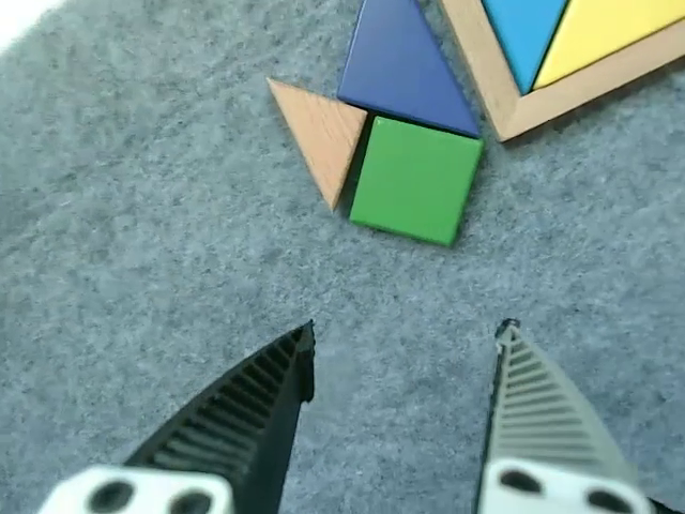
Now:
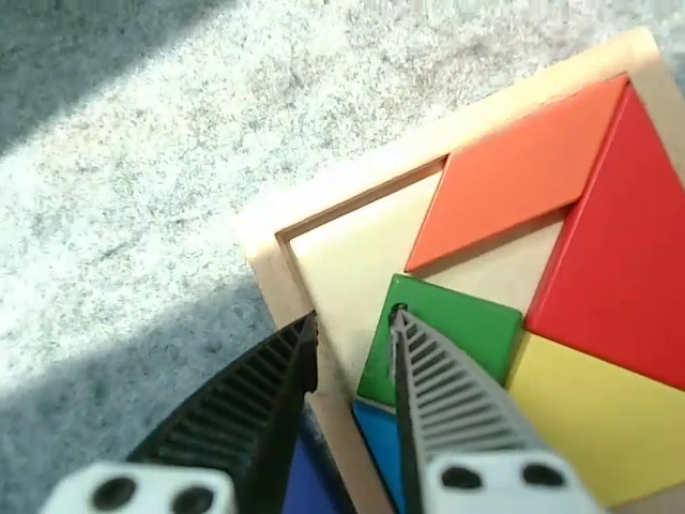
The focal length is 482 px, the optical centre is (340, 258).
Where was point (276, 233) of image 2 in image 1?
out of view
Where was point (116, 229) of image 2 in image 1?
out of view
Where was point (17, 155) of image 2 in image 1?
out of view
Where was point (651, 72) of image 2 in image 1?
out of view
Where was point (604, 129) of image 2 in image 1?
out of view
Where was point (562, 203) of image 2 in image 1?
out of view
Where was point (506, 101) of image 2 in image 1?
out of view
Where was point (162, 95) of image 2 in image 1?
out of view
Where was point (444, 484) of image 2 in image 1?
on the gripper
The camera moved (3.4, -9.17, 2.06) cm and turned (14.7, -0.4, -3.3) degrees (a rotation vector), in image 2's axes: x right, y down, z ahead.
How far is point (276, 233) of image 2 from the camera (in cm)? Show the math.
Match in image 1: out of view, so can't triangulate
Depth by eye ≈ 13.8 cm
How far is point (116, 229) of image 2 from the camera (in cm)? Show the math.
Match in image 1: out of view, so can't triangulate
Depth by eye ≈ 15.4 cm
